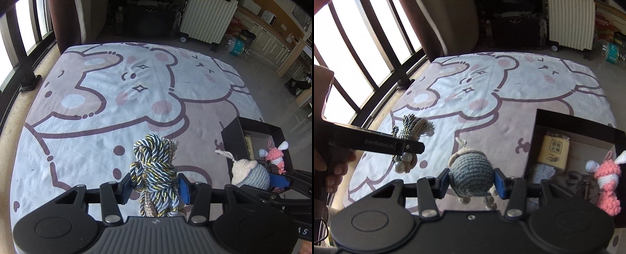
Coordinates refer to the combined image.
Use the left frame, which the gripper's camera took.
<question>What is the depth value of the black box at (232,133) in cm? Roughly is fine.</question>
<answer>28 centimetres</answer>
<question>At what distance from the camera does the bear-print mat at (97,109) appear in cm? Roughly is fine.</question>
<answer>29 centimetres</answer>
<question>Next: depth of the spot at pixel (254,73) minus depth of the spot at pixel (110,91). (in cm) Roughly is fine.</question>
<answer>65 centimetres</answer>
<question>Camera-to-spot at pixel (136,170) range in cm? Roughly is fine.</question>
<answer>13 centimetres</answer>
